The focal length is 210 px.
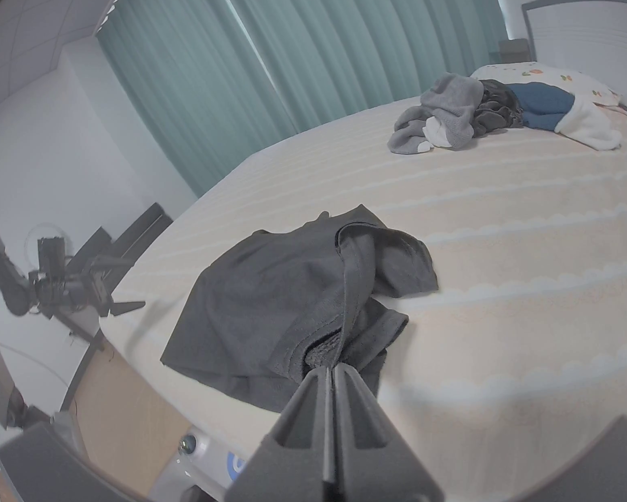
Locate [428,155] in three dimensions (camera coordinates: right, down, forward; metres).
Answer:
(0.210, -0.179, 0.339)

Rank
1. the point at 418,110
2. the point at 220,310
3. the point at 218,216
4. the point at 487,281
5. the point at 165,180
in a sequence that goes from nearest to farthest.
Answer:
the point at 487,281 → the point at 220,310 → the point at 418,110 → the point at 218,216 → the point at 165,180

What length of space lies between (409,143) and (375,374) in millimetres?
432

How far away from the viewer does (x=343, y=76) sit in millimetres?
1199

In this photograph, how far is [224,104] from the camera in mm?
1543

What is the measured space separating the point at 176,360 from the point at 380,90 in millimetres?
1704

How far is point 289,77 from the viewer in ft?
4.21

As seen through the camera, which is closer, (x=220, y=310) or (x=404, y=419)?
(x=404, y=419)

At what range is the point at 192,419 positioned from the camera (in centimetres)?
16.9

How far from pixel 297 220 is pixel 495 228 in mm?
285

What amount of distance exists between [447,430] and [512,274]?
0.441 ft

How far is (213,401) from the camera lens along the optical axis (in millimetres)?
173

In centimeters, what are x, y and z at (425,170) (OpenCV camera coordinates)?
(18.1, -13.4, 30.4)

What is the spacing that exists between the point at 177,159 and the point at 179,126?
43.7cm

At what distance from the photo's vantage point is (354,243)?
175 millimetres

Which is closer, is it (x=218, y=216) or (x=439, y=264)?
(x=439, y=264)

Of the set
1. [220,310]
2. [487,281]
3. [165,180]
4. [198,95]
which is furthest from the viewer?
[165,180]

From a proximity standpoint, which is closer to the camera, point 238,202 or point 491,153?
point 491,153

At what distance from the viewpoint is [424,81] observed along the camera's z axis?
1067mm

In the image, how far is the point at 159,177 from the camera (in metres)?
2.02

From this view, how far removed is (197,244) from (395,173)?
1.630ft

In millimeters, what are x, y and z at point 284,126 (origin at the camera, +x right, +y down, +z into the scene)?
(-249, -1015, 1583)

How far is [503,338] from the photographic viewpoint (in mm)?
106
